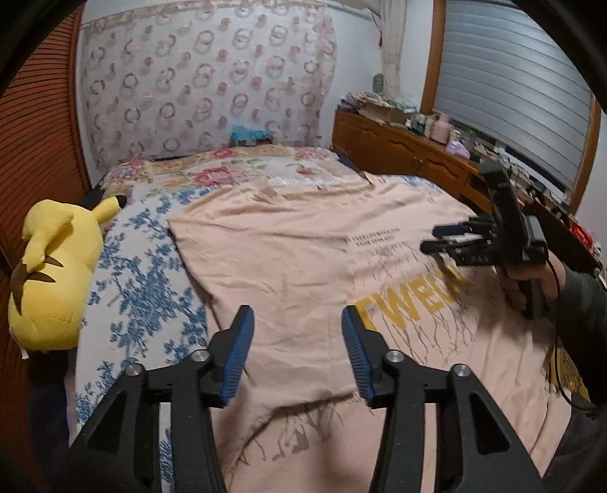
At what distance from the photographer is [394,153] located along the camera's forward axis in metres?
1.512

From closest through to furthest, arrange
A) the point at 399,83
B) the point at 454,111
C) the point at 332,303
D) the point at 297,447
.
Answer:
the point at 297,447 → the point at 332,303 → the point at 454,111 → the point at 399,83

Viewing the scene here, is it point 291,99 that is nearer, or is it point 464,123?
point 464,123

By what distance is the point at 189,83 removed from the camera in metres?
1.311

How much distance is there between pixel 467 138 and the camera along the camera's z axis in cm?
118.2

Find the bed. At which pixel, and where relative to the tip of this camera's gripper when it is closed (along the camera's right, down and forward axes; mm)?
[126,303], offset (-165, 10, 47)

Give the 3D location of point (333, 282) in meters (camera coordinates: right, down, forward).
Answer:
(0.033, 0.025, 0.222)

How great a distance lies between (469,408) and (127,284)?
0.890ft

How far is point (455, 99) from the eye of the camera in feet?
4.012

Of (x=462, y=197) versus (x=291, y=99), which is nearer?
(x=462, y=197)

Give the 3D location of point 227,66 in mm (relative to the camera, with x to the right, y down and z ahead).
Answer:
(-569, -1498, 1349)

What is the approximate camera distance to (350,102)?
1.748 meters

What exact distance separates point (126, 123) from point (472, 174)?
2.427m

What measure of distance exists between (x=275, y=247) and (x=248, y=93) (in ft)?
6.297

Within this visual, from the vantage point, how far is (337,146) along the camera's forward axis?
2.120m

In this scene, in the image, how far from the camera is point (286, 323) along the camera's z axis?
18.2cm

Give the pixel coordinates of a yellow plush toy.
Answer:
(52, 273)

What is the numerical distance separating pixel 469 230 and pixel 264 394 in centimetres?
33.0

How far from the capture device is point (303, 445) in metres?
0.114
